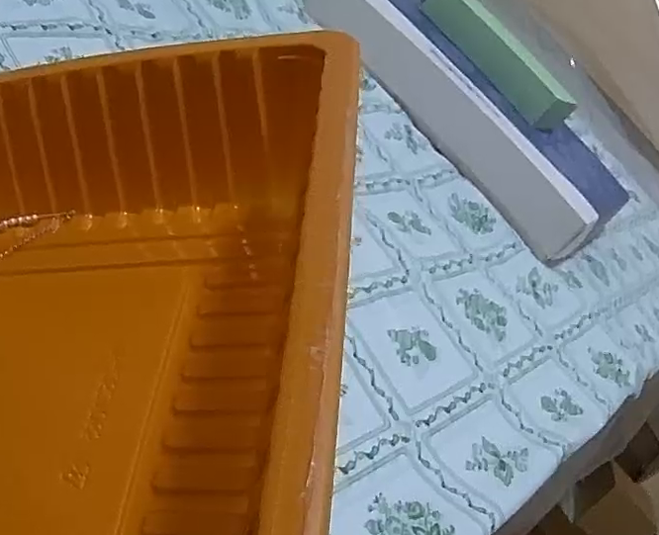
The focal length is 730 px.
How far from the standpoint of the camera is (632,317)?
0.73 metres

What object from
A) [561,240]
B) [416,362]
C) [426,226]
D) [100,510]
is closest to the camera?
[100,510]

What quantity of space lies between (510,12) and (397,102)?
40.98 inches

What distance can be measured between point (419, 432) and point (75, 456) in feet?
0.76

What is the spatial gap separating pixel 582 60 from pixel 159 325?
4.903 feet

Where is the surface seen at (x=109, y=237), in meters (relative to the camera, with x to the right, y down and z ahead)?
(-0.086, -0.013, 0.284)

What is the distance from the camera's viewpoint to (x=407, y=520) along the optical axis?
0.34m

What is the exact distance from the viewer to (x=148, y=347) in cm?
23.7

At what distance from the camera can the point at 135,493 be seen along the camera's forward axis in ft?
0.64

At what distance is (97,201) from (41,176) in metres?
0.03

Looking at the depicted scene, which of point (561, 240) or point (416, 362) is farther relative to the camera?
point (561, 240)

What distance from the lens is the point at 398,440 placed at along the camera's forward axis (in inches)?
15.08

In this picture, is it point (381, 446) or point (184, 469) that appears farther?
point (381, 446)

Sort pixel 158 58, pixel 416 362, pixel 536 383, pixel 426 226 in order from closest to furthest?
1. pixel 158 58
2. pixel 416 362
3. pixel 536 383
4. pixel 426 226

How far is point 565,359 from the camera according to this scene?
53.8 centimetres

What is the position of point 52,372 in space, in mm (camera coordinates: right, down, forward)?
(-91, 33, 232)

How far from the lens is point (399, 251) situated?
50.3cm

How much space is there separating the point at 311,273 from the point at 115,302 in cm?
12.9

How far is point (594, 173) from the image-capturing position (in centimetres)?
78.7

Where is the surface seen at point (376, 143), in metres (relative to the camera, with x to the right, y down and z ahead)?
(0.040, -0.103, 0.613)

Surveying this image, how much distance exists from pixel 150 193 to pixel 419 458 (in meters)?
0.20

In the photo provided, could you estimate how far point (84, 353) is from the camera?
0.779 feet

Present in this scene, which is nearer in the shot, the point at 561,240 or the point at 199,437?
the point at 199,437
